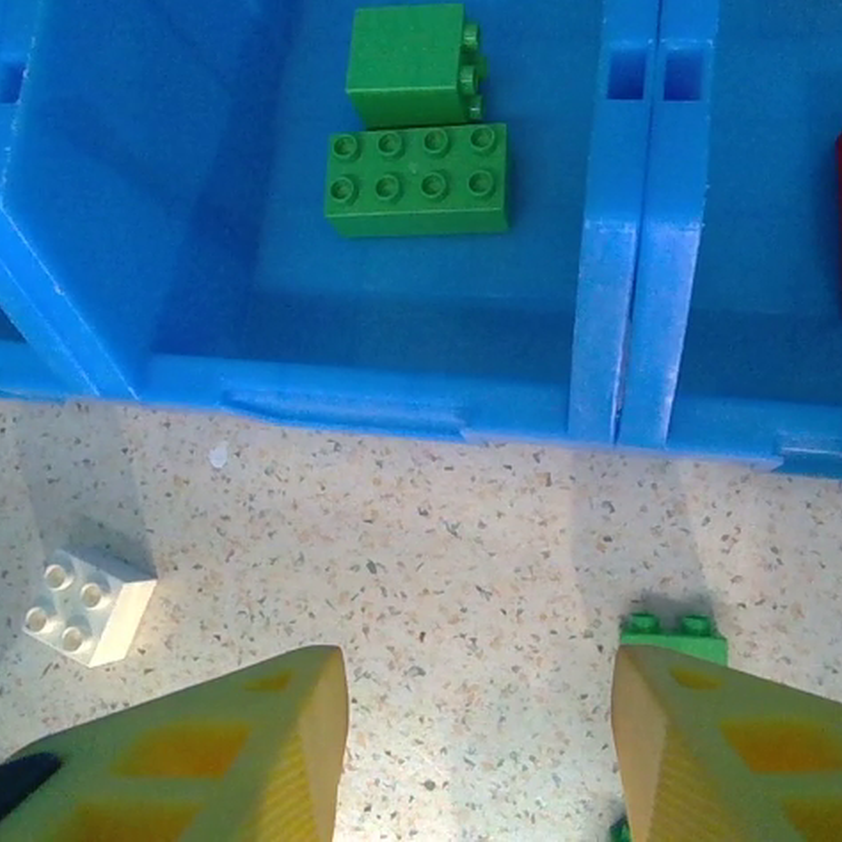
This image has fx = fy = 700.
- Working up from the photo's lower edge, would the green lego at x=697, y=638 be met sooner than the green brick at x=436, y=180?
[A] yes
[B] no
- [A] yes
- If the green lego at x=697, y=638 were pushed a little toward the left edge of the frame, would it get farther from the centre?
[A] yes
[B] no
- [B] no
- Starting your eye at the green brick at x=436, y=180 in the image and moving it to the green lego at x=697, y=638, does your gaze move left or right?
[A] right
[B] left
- [A] right
